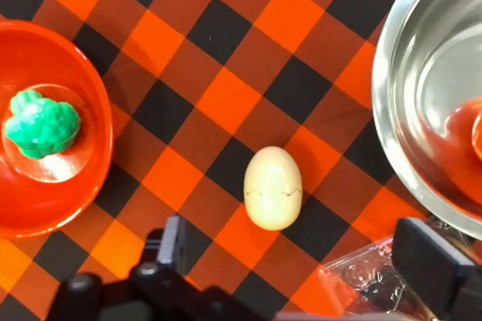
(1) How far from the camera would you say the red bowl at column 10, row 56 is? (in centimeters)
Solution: 31.5cm.
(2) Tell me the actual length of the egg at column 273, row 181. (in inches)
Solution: 2.5in.
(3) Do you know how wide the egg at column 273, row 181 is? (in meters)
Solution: 0.044m.
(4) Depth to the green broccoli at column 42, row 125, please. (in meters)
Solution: 0.295m.
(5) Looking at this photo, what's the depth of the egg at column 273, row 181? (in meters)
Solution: 0.283m.
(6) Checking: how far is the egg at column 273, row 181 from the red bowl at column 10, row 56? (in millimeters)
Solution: 239mm.
